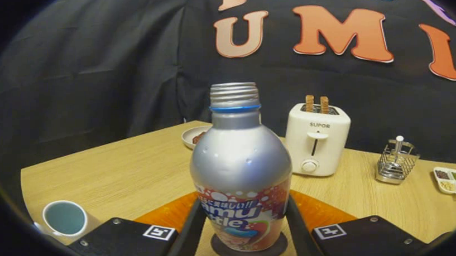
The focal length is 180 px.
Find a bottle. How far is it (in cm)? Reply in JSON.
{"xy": [240, 176], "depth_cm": 9.2}
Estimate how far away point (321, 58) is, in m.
0.553
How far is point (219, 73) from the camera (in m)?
0.814
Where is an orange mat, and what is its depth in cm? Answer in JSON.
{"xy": [325, 211], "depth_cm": 10.1}
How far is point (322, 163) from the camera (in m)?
0.367
